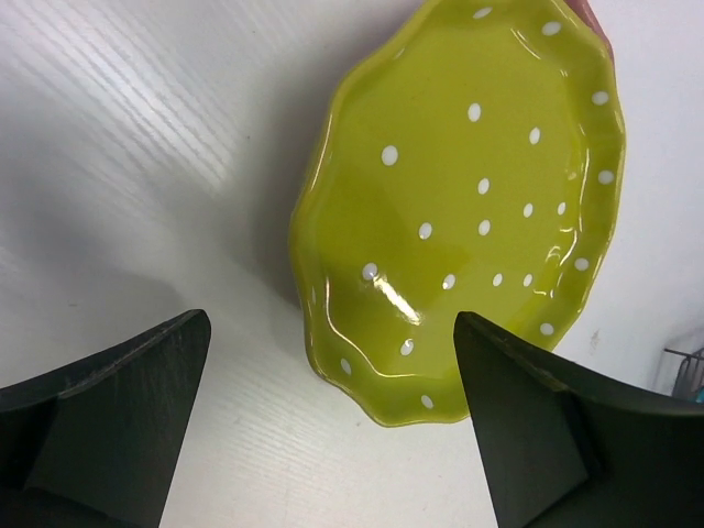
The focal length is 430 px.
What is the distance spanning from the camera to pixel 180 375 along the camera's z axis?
4.98 inches

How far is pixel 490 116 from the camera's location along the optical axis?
0.195 meters

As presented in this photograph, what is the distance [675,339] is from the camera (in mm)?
490

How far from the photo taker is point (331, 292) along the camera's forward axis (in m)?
0.173

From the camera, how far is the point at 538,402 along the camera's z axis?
8.7 cm

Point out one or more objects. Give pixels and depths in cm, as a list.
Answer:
- rack [684,369]: 52.6 cm

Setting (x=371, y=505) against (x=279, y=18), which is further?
(x=371, y=505)

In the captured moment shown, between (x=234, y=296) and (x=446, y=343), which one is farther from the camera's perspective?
(x=446, y=343)

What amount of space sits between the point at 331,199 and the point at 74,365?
99 mm

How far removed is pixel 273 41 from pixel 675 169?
1.260 feet

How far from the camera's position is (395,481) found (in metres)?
0.278

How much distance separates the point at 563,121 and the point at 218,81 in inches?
6.85

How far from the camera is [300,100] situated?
0.582ft

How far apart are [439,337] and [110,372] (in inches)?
6.17

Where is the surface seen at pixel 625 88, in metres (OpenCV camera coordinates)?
(0.197, -0.129, 0.301)

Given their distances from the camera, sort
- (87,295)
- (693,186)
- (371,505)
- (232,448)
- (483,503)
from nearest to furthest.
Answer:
(87,295), (232,448), (371,505), (483,503), (693,186)

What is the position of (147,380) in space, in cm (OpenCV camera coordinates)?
(-4.9, 2.7, 10.6)

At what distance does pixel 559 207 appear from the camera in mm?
240
